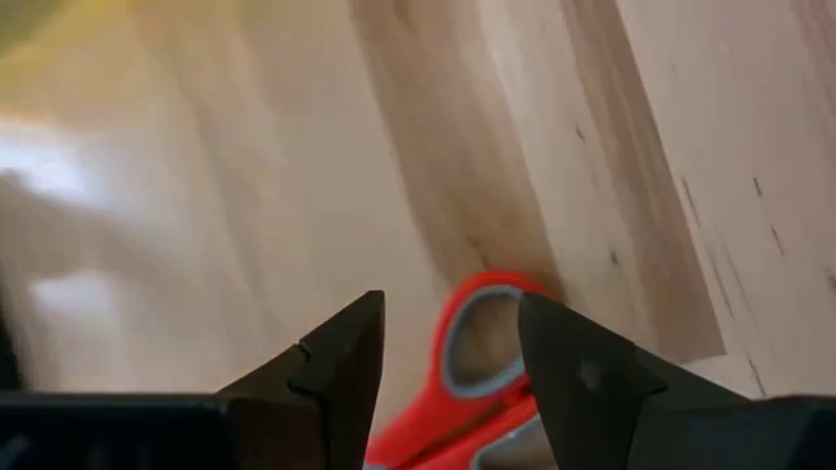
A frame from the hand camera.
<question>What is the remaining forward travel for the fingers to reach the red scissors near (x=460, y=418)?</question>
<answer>around 2.4cm</answer>
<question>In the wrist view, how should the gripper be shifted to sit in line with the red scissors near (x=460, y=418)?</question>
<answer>right 0.4cm, down 5.7cm</answer>
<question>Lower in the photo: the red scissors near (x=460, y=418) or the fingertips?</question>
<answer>the red scissors near (x=460, y=418)</answer>
